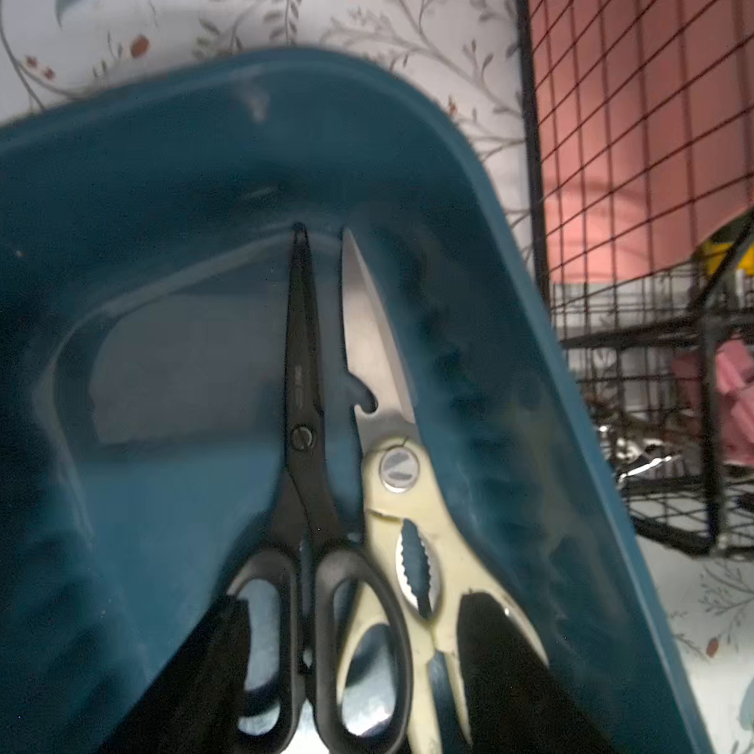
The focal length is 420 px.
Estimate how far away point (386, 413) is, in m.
0.16
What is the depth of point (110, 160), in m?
0.11
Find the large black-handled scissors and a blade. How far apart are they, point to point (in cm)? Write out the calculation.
Large black-handled scissors: at (305, 516), depth ≈ 15.1 cm
Blade: at (376, 365), depth ≈ 15.9 cm
Gap across the image ≈ 5.7 cm
Depth gap = 15.9 − 15.1 = 0.8 cm
Straight-line distance = √(gap across the image² + depth gap²) = √(5.7² + 0.8²) = 5.8 cm
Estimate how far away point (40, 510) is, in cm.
13.7
